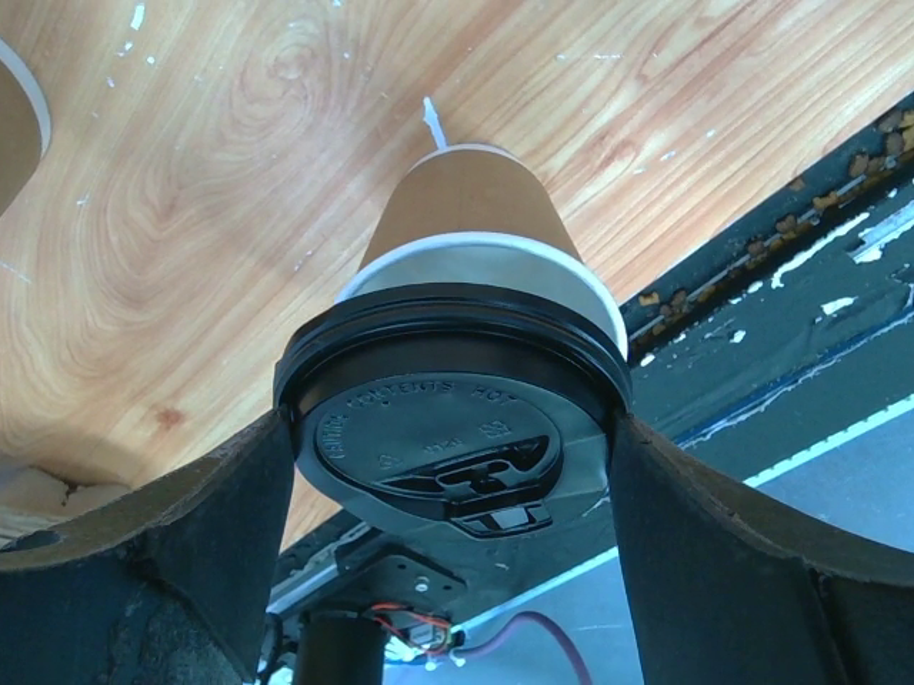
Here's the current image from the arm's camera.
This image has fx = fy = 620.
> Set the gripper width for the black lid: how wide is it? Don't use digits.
Three inches.
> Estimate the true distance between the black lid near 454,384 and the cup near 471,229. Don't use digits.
Two inches.
